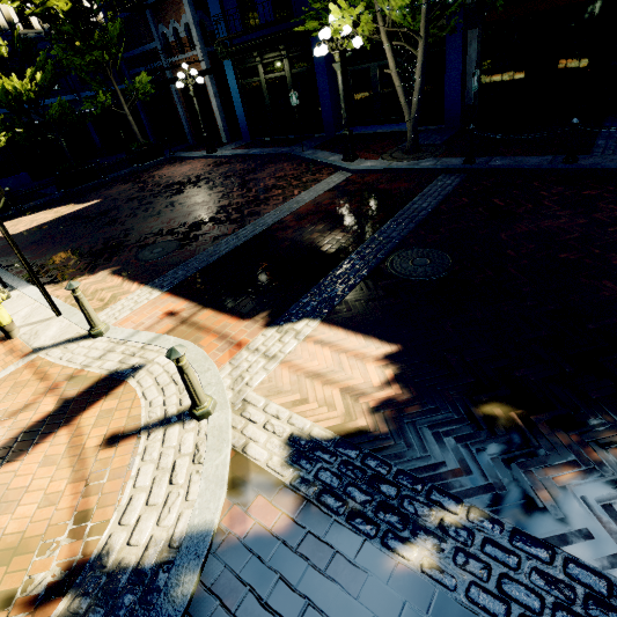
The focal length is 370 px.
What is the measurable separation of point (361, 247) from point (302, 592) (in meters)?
5.05

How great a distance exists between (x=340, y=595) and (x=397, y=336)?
2.62 metres

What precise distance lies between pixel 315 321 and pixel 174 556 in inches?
115

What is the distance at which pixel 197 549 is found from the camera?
2871 mm

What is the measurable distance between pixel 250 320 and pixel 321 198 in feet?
16.2

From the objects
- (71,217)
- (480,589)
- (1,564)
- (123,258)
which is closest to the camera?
(480,589)

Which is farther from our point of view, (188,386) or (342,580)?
(188,386)

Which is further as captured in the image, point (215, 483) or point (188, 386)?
point (188, 386)

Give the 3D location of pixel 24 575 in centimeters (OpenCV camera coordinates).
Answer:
(-221, 207, 298)

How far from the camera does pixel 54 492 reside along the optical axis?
11.6 ft

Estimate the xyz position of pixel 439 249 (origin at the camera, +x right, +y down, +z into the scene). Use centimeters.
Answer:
(211, -97, 596)

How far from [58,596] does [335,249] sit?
5.49 meters

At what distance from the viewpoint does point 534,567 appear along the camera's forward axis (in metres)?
2.46

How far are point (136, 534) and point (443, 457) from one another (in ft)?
8.44

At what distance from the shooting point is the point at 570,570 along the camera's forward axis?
2422 mm

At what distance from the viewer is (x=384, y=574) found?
2574 millimetres

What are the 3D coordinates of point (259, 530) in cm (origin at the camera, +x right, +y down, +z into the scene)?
(-38, 170, 294)

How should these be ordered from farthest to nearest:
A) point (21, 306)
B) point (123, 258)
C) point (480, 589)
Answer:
1. point (123, 258)
2. point (21, 306)
3. point (480, 589)

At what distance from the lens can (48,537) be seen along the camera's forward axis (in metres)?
3.20

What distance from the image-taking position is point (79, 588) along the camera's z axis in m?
2.81

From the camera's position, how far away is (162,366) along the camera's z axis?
475cm

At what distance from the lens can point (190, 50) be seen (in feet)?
57.2
